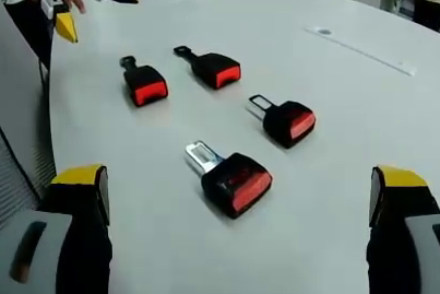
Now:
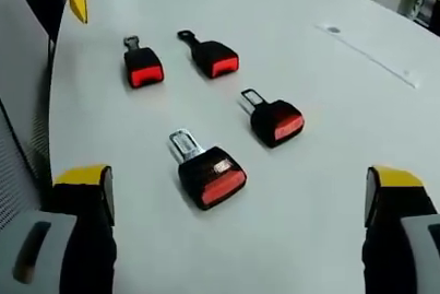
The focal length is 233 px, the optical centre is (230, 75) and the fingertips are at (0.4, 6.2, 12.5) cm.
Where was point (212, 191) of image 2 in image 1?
[241, 197]
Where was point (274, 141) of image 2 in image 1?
[290, 141]
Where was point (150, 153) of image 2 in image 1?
[166, 168]
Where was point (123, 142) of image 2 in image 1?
[137, 160]
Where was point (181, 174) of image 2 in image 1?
[205, 184]
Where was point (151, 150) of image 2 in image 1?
[167, 165]
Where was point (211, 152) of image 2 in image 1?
[233, 159]
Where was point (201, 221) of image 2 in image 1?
[231, 229]
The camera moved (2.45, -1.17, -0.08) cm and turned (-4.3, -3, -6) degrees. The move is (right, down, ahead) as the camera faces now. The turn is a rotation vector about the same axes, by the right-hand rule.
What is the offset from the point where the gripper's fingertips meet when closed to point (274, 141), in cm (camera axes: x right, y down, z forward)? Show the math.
In image 1: (290, 141)
Lens distortion: small
Without the rotation = (290, 141) rotated by (4.3, 3, 6) degrees = (296, 130)
Shift in x = 296 − 274 = 22 px
Pixels from centre = 296 − 230 = 66 px
Depth = (focal length × move right − pixels from centre × move ahead) ÷ shift = (233 × 2.45 − 66 × (-0.08)) ÷ 22 = (570.85 − (-5.28)) ÷ 22 = 576.13 ÷ 22 = 26.2 cm
Right of the camera ≈ 5.2 cm
Down from the camera ≈ 7.8 cm
Offset = (right, down, depth) − fingertips = (5.2, 7.8, 26.2) − (0.4, 6.2, 12.5) = (4.8, 1.6, 13.7) cm
Between the fingers? no
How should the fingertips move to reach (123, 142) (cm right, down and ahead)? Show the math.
In image 1: (137, 160)
Lens distortion: large, but it has little effect on this depth
Without the rotation = (137, 160) rotated by (4.3, 3, 6) degrees = (146, 130)
Shift in x = 146 − 123 = 23 px
Pixels from centre = 146 − 230 = -84 px
Depth = (focal length × move right − pixels from centre × move ahead) ÷ shift = (233 × 2.45 − (-84) × (-0.08)) ÷ 23 = (570.85 − 6.72) ÷ 23 = 564.13 ÷ 23 = 24.5 cm
Right of the camera ≈ -12.5 cm
Down from the camera ≈ 7.9 cm
Offset = (right, down, depth) − fingertips = (-12.5, 7.9, 24.5) − (0.4, 6.2, 12.5) = (-12.9, 1.7, 12.0) cm
Between the fingers? no
